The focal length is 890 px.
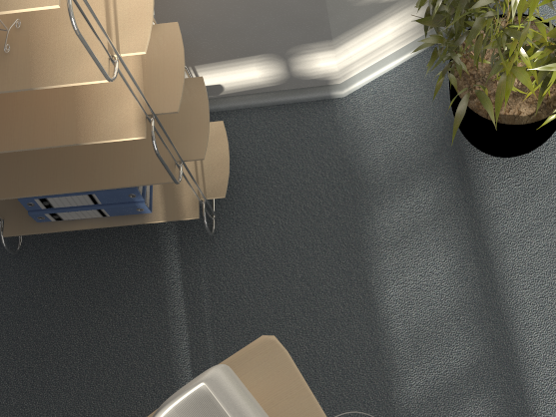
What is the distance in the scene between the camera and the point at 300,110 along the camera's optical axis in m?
2.64

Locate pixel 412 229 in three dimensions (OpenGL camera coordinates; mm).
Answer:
(375, -60, -2448)

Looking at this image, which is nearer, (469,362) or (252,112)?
(469,362)

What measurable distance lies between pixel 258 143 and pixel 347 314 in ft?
1.93

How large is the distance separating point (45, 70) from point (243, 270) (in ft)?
3.02

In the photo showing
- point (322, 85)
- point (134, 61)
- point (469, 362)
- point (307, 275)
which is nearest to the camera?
point (134, 61)

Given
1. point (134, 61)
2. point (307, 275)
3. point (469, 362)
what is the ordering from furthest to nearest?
point (307, 275)
point (469, 362)
point (134, 61)

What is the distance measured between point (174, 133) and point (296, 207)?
0.47 meters

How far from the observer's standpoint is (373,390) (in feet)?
7.55

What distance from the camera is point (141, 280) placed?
252 centimetres

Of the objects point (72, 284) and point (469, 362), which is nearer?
point (469, 362)

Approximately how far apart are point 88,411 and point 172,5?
3.59 ft

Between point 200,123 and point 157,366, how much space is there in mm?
682

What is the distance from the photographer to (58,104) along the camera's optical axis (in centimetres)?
202

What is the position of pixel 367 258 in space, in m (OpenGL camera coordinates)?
(0.25, -0.14, -2.44)

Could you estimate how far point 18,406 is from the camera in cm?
243

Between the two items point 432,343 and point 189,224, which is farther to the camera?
point 189,224

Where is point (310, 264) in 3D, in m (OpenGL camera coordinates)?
(0.09, -0.16, -2.46)

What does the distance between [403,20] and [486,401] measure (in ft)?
3.54

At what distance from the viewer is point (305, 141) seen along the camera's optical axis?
260 centimetres

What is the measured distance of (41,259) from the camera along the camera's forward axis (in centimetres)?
259

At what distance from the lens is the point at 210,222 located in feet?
8.36

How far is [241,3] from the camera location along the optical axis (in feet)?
7.31
